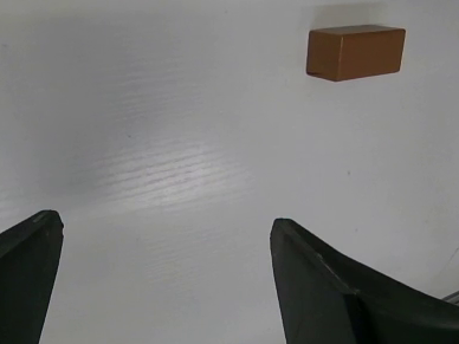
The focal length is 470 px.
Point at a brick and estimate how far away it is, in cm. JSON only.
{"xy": [351, 52], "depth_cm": 29.4}
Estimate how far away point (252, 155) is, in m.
0.324
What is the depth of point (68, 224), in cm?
27.6
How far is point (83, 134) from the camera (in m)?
0.262
